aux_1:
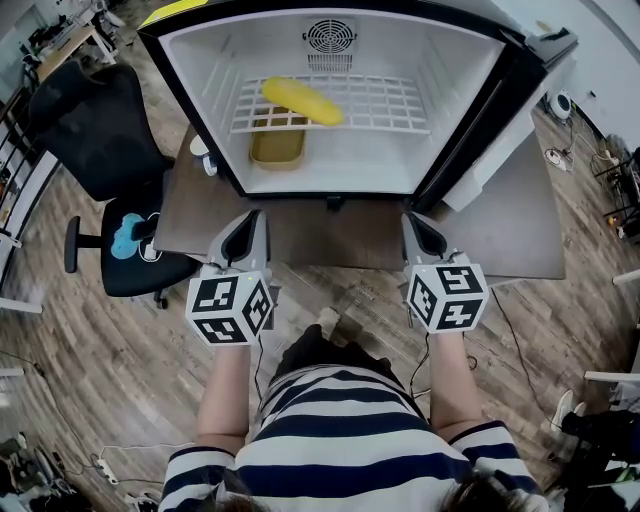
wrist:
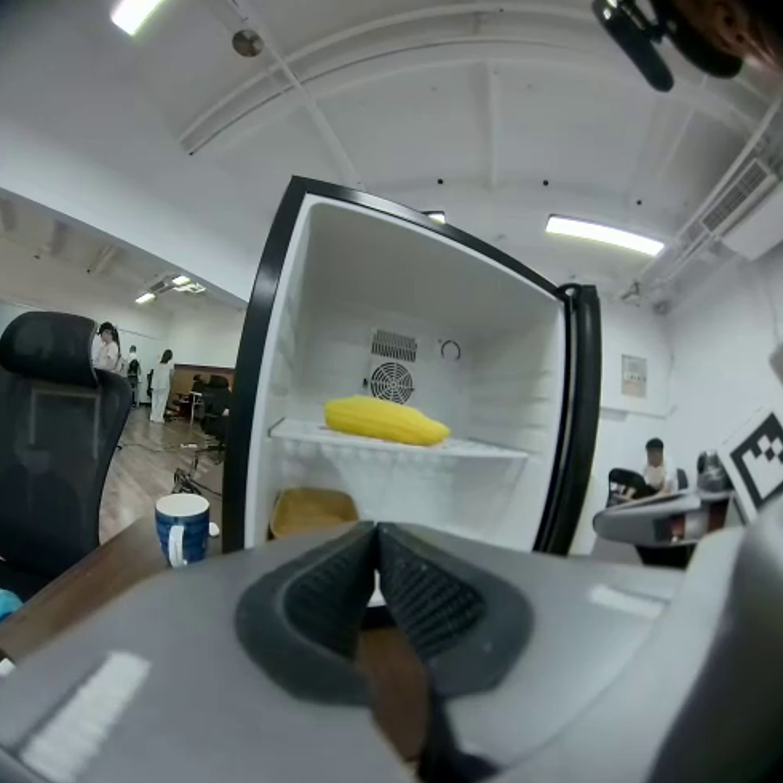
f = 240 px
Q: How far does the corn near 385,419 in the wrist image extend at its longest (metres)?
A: 0.163 m
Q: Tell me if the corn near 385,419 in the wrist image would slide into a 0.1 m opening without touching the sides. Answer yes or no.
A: yes
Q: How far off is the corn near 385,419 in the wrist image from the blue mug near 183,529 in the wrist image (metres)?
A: 0.301 m
